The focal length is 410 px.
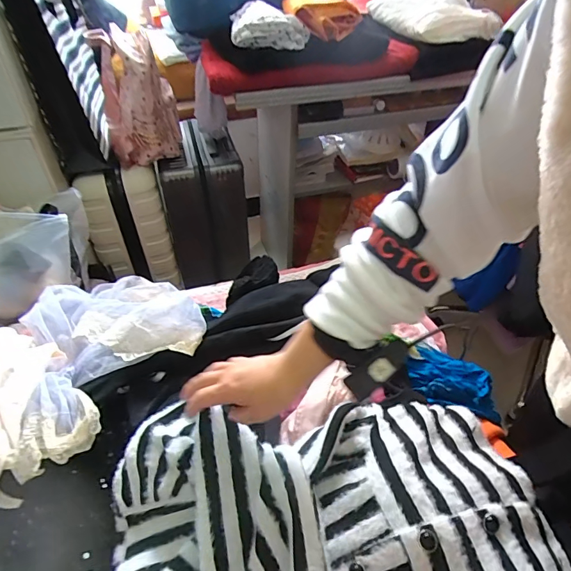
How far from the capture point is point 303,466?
0.425m

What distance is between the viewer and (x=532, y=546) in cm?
38.3

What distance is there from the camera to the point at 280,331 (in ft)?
1.953

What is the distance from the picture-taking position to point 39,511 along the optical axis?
465 mm

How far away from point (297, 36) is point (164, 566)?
961mm

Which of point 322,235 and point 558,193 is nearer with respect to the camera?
point 558,193

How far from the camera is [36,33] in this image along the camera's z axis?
89.2cm

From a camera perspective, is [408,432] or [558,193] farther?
[408,432]

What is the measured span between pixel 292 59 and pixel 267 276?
20.33 inches

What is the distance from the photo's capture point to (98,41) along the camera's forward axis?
104.3 centimetres

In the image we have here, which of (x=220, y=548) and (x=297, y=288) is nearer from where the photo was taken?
(x=220, y=548)

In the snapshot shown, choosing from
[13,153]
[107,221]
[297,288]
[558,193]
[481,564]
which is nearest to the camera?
[558,193]

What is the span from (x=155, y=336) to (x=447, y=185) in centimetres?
41.6

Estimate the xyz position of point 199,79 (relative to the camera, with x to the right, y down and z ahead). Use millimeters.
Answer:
(-220, -528, 1060)

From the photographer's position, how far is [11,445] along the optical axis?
0.479m

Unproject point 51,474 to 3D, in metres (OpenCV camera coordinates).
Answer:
(-0.273, 0.220, 0.482)

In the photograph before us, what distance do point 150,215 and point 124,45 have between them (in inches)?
16.97

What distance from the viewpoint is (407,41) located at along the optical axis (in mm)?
1008

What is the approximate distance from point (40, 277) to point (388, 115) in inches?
36.44

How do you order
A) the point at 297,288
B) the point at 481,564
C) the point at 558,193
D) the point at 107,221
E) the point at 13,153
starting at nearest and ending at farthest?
1. the point at 558,193
2. the point at 481,564
3. the point at 297,288
4. the point at 13,153
5. the point at 107,221

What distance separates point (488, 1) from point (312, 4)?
0.717 meters

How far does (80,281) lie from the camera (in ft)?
3.156

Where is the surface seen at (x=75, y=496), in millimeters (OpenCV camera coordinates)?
(-239, 240, 470)
